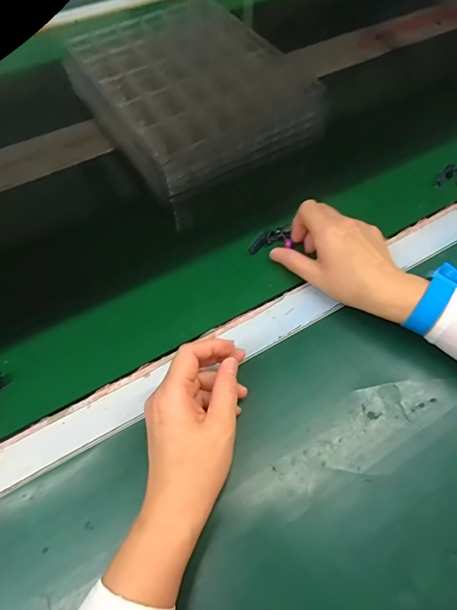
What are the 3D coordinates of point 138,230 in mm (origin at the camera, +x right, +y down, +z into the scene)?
(-232, -192, 1010)

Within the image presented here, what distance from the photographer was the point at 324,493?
28.8 centimetres

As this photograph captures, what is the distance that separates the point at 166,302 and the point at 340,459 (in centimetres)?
31.2

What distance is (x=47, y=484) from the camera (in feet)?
0.965

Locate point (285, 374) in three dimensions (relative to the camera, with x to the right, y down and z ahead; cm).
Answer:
(5.1, 6.2, 33.6)

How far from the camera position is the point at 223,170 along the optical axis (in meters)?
0.479

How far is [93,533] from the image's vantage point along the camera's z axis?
278 millimetres

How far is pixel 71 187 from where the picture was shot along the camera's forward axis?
919 millimetres

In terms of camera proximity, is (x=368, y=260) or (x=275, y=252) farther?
(x=275, y=252)

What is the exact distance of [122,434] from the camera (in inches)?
12.40

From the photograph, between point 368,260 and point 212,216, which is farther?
point 212,216

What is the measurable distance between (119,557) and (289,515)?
0.408ft

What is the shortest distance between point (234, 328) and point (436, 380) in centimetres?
18.5

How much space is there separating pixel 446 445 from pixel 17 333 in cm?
80.8

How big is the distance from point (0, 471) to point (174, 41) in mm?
563

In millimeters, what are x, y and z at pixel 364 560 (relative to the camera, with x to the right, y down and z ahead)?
(99, 185, 269)

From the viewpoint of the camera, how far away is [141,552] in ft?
0.752

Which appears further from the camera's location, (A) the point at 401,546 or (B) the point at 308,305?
(B) the point at 308,305

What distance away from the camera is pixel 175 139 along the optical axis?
0.473m

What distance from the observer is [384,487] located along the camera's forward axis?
0.289m

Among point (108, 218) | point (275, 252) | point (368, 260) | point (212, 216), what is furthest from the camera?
point (108, 218)

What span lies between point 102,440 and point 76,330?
0.209 m

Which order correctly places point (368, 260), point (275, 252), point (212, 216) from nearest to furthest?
point (368, 260) < point (275, 252) < point (212, 216)
